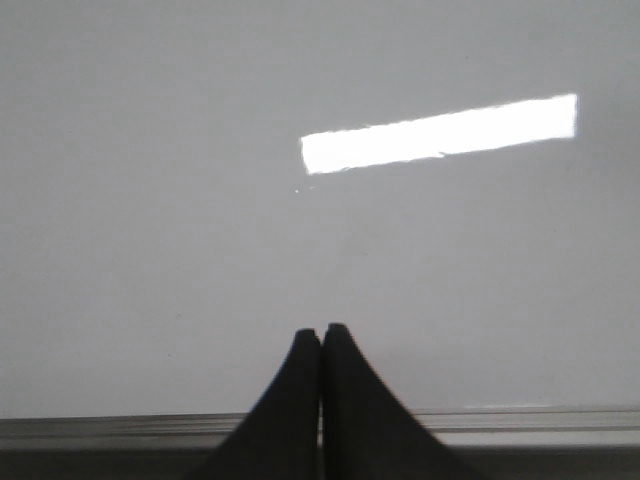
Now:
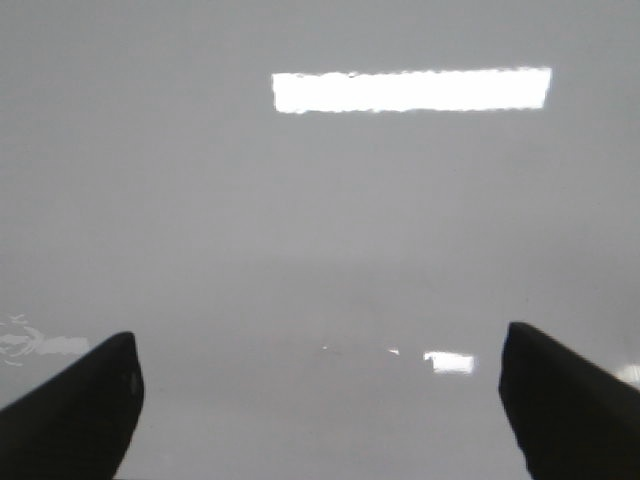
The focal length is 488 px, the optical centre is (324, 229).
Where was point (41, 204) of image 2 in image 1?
[59, 152]
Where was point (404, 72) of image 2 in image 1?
out of view
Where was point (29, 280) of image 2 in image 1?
[48, 225]
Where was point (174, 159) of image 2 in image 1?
[183, 91]
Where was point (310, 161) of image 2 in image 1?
[317, 70]
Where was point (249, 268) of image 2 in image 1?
[264, 180]
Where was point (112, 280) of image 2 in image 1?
[128, 212]
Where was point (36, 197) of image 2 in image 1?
[55, 147]
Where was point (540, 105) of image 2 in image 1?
out of view
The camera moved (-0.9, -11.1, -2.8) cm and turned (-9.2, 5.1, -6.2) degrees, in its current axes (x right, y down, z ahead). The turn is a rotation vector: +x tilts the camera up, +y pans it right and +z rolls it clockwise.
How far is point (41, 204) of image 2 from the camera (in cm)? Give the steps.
In image 1: (59, 152)
Lens distortion: small
Without the rotation = (59, 152) rotated by (9.2, -5.1, 6.2) degrees = (1, 28)
Disparity in y = 28 − 204 = -176 px
Pixels from centre = 28 − 229 = -201 px
Depth = (focal length × move down − pixels from centre × move ahead) / disparity = (488 × (-11.1) − (-201) × (-2.8)) / (-176) = (-5416.8 − 562.8) / (-176) = -5979.6 / (-176) = 34.0 cm
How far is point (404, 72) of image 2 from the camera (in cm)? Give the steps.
In image 1: out of view, so can't triangulate
Depth by eye ≈ 33.3 cm
